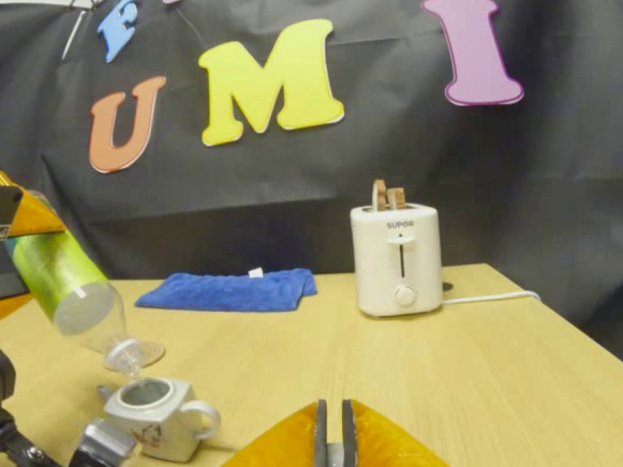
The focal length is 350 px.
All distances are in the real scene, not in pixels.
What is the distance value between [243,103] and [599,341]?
100.2cm

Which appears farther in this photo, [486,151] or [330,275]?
[330,275]

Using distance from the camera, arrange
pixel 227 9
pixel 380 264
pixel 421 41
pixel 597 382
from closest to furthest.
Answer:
pixel 597 382, pixel 380 264, pixel 421 41, pixel 227 9

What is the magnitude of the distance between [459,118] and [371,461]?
2.131 ft

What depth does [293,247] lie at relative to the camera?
75.4 cm

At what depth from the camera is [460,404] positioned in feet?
0.770

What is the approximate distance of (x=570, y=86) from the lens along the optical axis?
0.473 meters

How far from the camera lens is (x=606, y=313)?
0.484 meters

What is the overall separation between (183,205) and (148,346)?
481mm

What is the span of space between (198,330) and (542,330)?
0.479 metres

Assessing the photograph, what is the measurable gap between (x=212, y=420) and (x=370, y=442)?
0.149 m

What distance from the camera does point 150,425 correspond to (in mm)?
172

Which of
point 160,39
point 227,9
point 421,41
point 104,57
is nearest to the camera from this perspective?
point 421,41

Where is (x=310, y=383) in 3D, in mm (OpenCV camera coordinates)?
(-3, 169, 312)

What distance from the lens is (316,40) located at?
670 millimetres

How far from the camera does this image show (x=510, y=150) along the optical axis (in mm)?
560

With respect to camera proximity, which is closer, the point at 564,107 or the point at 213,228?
the point at 564,107

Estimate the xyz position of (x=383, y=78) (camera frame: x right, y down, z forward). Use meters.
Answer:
(0.139, -0.363, 0.627)

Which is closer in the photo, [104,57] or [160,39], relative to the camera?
[160,39]

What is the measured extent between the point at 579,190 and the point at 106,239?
3.972 ft

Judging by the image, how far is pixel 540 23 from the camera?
46.5 cm

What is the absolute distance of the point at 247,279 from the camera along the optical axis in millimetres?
713

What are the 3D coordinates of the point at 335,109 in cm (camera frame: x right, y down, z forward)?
(4.5, -29.6, 67.8)
